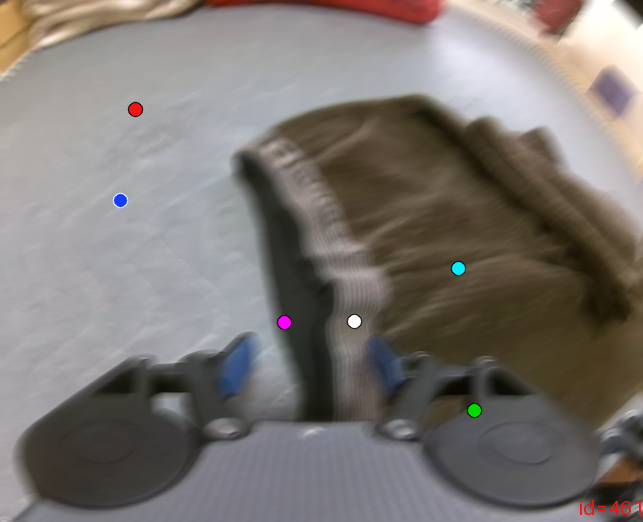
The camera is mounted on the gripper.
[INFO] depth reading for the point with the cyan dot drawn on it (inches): 9.1
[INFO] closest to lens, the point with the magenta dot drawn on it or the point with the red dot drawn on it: point with the magenta dot drawn on it
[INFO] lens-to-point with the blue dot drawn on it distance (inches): 9.0
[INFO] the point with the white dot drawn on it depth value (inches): 6.9
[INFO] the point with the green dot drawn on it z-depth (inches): 2.4
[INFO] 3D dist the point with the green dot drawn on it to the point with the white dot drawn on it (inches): 4.6
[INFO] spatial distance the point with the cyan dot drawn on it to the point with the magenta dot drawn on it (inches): 5.9
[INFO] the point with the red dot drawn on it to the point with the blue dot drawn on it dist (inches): 6.0
